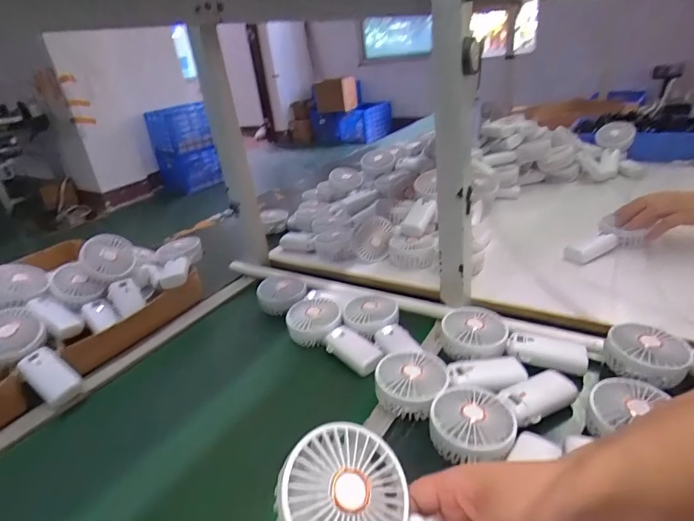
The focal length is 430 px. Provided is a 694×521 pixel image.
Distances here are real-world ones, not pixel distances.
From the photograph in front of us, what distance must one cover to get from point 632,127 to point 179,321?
1.162 m

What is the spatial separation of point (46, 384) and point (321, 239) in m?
0.513

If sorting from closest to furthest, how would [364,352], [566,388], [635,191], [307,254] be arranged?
[566,388] < [364,352] < [307,254] < [635,191]

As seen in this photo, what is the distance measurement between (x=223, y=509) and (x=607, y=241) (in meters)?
0.716

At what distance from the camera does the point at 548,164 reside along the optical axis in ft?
3.368

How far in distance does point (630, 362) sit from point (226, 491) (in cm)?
51.3

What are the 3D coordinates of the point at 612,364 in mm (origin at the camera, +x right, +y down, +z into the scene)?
(331, 129, 539)

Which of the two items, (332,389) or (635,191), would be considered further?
(635,191)

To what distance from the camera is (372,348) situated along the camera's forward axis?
623mm

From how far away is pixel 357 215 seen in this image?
3.106 feet

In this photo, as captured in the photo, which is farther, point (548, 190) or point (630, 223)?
point (548, 190)

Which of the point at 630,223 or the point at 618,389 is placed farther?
the point at 630,223

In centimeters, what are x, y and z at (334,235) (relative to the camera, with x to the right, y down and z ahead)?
(-2.5, -5.0, 87.0)

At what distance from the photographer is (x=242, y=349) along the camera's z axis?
0.739 metres

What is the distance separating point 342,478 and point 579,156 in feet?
3.359

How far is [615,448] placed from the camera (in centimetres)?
31.5

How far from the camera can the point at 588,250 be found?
0.737 m

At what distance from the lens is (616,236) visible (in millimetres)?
737

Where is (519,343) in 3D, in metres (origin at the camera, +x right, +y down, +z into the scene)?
(0.225, 0.108, 0.566)

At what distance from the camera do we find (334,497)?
0.282m

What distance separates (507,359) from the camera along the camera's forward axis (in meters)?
0.552

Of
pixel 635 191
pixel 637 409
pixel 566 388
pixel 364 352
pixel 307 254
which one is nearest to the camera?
pixel 637 409

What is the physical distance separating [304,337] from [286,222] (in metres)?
0.498
